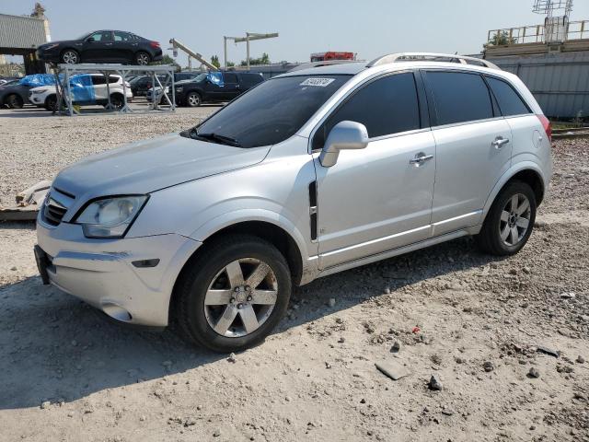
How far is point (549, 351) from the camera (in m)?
3.27
